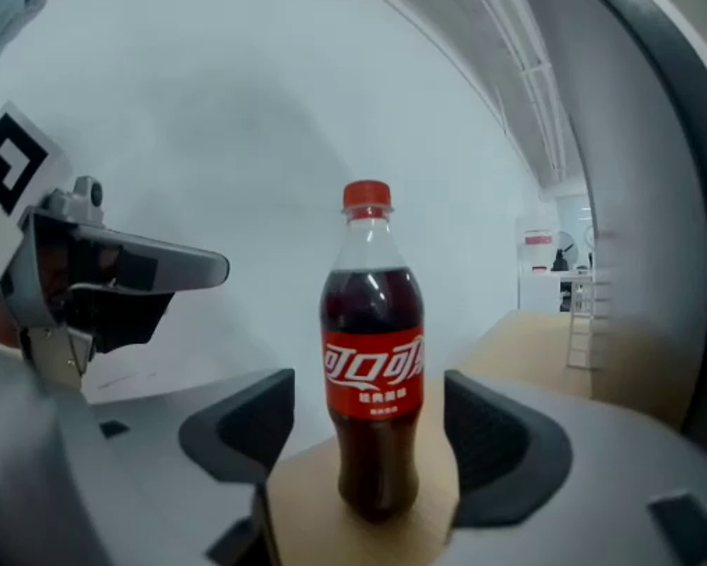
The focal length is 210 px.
Check whether the distance from the camera to the surface at (263,344) exceeds 600 millimetres. Return JSON.
Answer:
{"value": false}
Which is further off, the surface at (330,87) or the surface at (200,334)? Return JSON.
Answer:
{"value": "surface at (330,87)"}
distance camera the surface at (338,154)
Answer in mm. Return JSON.
Answer:
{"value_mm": 397}
Depth estimate for the surface at (471,143), please. Answer in mm. Return JSON.
Answer:
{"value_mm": 864}
Please tell me the depth of the surface at (285,352) as seen from the camera. Answer in mm. Return JSON.
Answer:
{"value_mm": 341}
camera to the surface at (281,267) distance pls
Answer in mm. Return JSON.
Answer:
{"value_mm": 338}
